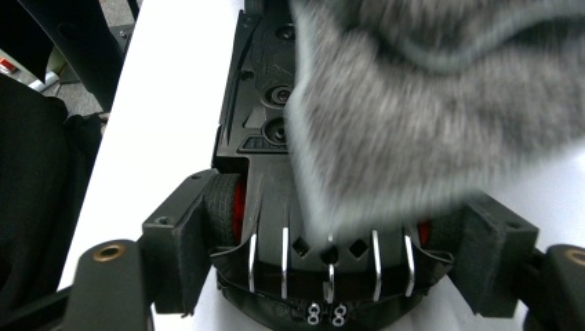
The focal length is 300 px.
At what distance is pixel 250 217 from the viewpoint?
72 mm

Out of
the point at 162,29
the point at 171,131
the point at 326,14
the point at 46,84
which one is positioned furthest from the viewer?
the point at 46,84

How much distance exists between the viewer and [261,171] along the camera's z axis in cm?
7.8

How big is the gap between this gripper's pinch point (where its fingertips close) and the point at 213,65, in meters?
0.090

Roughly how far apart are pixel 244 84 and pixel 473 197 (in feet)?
0.241

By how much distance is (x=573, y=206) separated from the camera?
106 millimetres

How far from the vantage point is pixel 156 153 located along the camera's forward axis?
0.134 m

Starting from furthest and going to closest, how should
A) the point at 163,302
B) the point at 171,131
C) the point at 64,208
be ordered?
the point at 64,208, the point at 171,131, the point at 163,302

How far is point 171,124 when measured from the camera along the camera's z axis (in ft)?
0.464

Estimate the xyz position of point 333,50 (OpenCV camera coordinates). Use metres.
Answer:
(0.011, -0.032, 0.084)

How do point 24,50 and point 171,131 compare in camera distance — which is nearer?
point 171,131

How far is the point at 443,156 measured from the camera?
0.263 ft

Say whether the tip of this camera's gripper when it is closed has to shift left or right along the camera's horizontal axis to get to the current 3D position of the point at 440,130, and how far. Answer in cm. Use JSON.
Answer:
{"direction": "right", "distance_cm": 3.1}

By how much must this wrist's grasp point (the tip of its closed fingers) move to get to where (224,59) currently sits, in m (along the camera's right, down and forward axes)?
(-0.045, -0.062, 0.046)

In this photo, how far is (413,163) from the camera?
0.262 ft

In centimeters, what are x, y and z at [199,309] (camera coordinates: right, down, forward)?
(-3.0, 4.7, 9.8)

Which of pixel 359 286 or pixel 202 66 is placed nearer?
pixel 359 286

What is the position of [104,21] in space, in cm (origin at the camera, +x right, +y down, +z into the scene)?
(-23.3, -17.9, 36.9)

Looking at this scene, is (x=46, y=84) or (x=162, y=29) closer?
(x=162, y=29)

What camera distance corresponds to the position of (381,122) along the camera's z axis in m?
0.080

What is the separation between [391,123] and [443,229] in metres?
0.030

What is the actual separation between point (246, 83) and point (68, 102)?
1.343m

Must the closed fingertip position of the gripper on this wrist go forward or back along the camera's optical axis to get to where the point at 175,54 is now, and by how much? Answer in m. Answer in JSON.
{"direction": "forward", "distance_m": 0.053}

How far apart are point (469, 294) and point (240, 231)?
0.177ft

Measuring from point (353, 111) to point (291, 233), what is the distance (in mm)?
36

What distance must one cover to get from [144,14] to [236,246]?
17.9 centimetres

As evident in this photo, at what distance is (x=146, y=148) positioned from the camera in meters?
0.136
